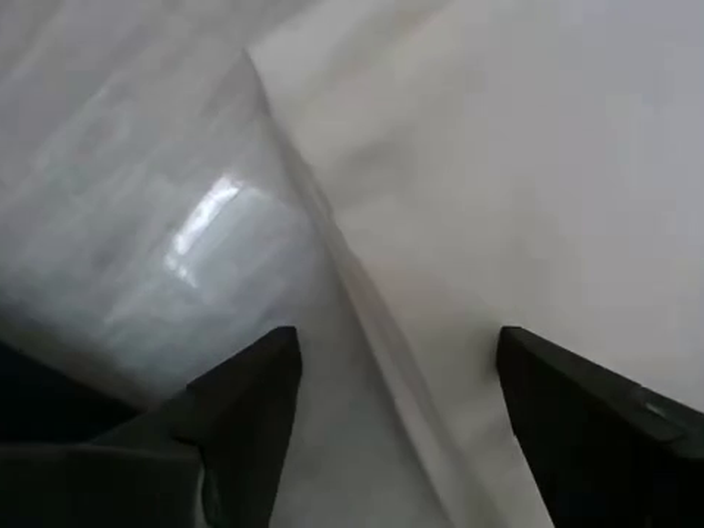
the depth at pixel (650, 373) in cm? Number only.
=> 12.2
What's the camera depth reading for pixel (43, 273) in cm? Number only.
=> 10.2
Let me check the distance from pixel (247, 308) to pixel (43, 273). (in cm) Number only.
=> 4.4
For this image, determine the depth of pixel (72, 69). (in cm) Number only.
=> 10.3
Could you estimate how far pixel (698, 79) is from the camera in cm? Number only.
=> 12.3
